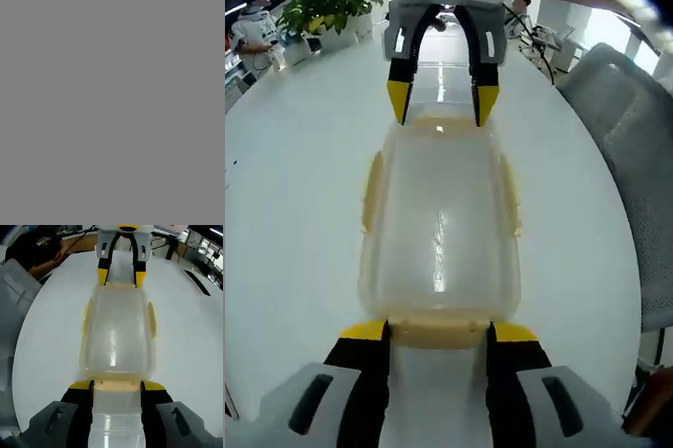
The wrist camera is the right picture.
Has the point at (558, 85) got more than 60 cm of space between it and the camera?
no
What's the range from the camera to the white table at (275, 215)? No need to be exact.
approximately 15 cm
depth of the point at (355, 375)
No need to be exact.
approximately 5 cm
Verify: the point at (447, 295) has smaller depth from the camera than the point at (473, 188).
yes
Can you measure the point at (558, 85) to the white table at (275, 215)? No need to be exact.
approximately 51 cm
How far back from the point at (435, 394) is the point at (561, 274) along the optical axis? No need to be exact.
approximately 4 cm
